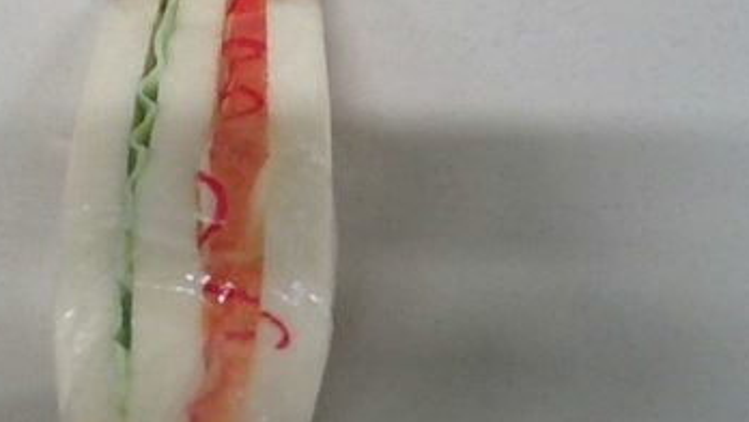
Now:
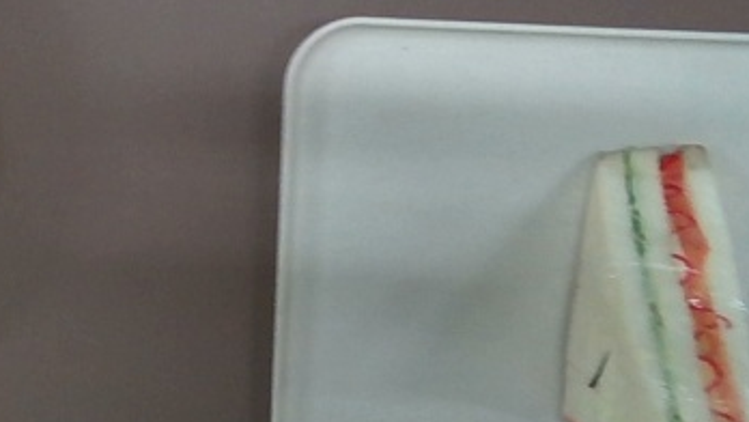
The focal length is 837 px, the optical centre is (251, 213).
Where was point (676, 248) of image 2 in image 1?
[206, 162]
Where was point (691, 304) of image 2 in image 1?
[206, 286]
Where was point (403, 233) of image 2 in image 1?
out of view
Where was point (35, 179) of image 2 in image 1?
out of view
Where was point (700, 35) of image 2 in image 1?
out of view
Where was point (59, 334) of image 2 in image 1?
out of view
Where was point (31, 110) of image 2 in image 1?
out of view
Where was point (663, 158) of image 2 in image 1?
out of view
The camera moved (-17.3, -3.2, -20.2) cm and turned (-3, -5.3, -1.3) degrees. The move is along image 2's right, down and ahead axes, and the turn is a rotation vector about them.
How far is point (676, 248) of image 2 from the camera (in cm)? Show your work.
In image 1: (206, 162)
Lens distortion: small
With the camera's turn undone = (206, 162) rotated by (3, 5.3, 1.3) degrees = (285, 118)
Shift in x = 285 - 676 = -391 px
Pixels from centre = 285 - 251 = 34 px
Depth = (focal length · move right - pixels from centre · move ahead) / shift = (837 · (-17.3) - 34 · (-20.2)) / (-391) = (-14480.1 - (-686.8)) / (-391) = -13793.3 / (-391) = 35.3 cm
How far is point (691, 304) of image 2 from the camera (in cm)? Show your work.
In image 1: (206, 286)
Lens distortion: small
With the camera's turn undone = (206, 286) rotated by (3, 5.3, 1.3) degrees = (282, 242)
Shift in x = 282 - 691 = -409 px
Pixels from centre = 282 - 251 = 31 px
Depth = (focal length · move right - pixels from centre · move ahead) / shift = (837 · (-17.3) - 31 · (-20.2)) / (-409) = (-14480.1 - (-626.2)) / (-409) = -13853.9 / (-409) = 33.9 cm
